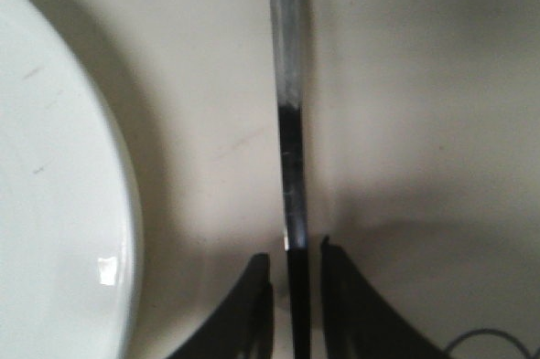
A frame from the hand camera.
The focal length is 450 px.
> How long is a straight line from the fingertips to the thin shiny metal handle near x=291, y=164?
32 mm.
> How far must the end effector move forward until its tips are level with the white plate near x=70, y=230?
23 mm.
> How do I reposition the tool tip sideways and up or down so it's aimed at the white plate near x=70, y=230?
Left 70 mm, up 3 mm.
